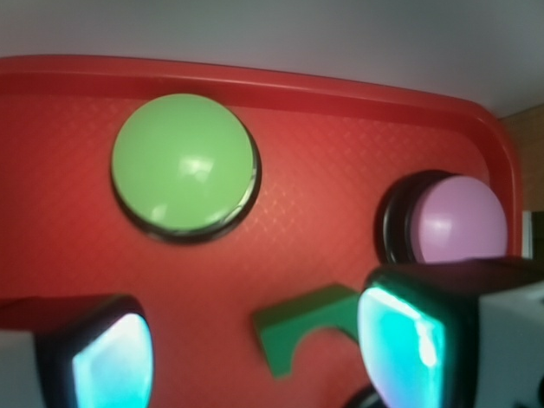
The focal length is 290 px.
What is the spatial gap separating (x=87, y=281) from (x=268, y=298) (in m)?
0.11

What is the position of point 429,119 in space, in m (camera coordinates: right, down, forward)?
(0.112, -0.060, 0.202)

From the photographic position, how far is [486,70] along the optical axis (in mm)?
165

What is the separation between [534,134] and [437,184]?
10.4 centimetres

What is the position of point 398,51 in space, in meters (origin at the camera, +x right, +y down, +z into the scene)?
(0.070, -0.083, 0.154)

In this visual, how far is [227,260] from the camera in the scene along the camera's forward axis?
174mm

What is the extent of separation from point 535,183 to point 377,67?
5.83 inches

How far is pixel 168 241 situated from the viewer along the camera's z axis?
163mm

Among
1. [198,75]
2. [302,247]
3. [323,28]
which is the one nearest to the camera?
[323,28]

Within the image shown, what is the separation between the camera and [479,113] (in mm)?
203

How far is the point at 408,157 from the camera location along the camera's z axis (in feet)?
0.67

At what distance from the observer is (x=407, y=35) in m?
0.14

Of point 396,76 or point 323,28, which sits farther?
point 396,76

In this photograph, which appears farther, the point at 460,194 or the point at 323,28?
the point at 460,194

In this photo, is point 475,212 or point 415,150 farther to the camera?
point 415,150

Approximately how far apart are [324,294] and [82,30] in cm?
19.5

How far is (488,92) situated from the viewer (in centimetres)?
18.9

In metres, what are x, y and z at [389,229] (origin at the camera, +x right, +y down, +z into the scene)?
(0.075, 0.016, 0.183)

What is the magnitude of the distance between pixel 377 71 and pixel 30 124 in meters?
0.21

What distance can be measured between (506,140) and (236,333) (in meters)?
0.24

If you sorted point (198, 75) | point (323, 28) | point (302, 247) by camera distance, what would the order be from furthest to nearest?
point (302, 247) > point (198, 75) > point (323, 28)

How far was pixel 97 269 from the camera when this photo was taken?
15.9cm

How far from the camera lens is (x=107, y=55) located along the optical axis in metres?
0.15
